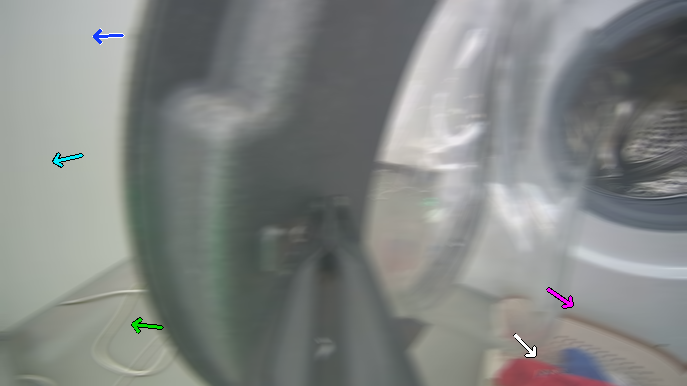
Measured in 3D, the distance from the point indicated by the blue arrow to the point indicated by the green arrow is 69.1 cm.
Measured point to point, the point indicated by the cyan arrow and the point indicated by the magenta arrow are 114.9 cm apart.
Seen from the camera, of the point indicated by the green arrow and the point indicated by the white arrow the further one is the point indicated by the green arrow.
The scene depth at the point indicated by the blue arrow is 55.8 cm.
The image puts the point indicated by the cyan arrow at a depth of 56.8 cm.
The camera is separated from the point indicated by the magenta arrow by 49.9 cm.
